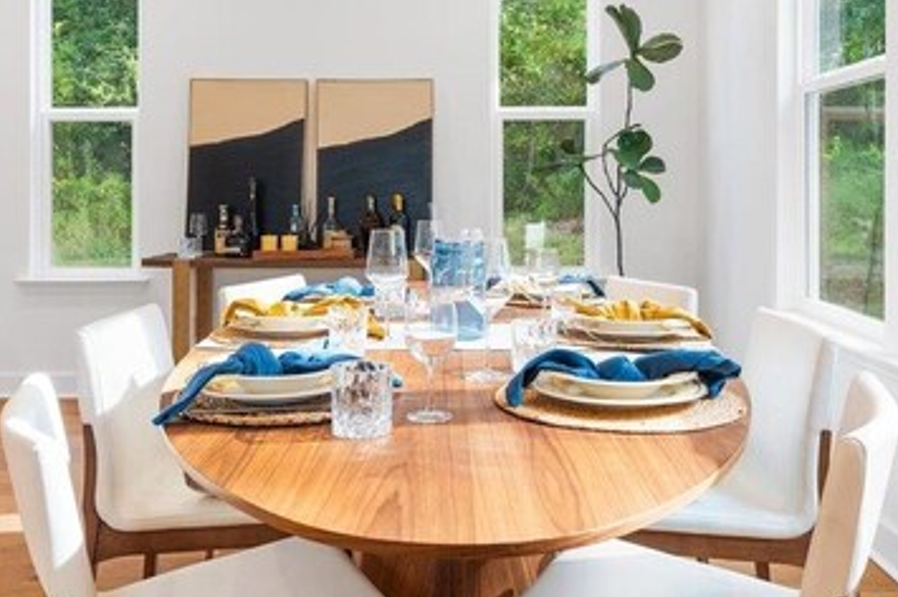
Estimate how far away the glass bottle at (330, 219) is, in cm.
455.1
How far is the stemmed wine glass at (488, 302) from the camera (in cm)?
227.1
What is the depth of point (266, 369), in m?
1.494
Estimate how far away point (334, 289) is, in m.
2.397
